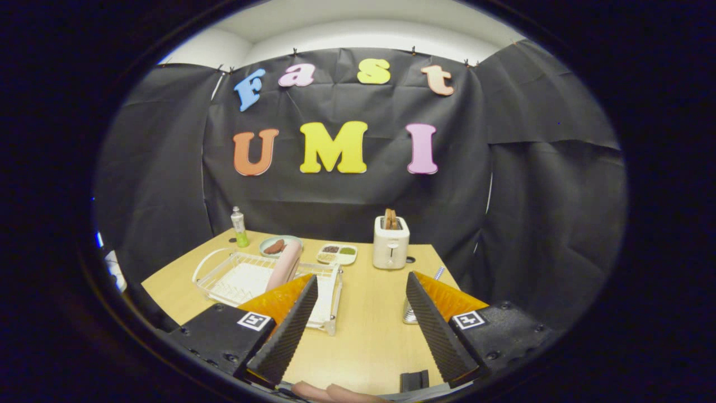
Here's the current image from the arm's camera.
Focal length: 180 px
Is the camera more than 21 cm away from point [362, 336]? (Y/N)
Y.

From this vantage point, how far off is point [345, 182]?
90.7 cm.

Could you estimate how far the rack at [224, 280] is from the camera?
40.4 cm.

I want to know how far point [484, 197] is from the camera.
88.5 cm.

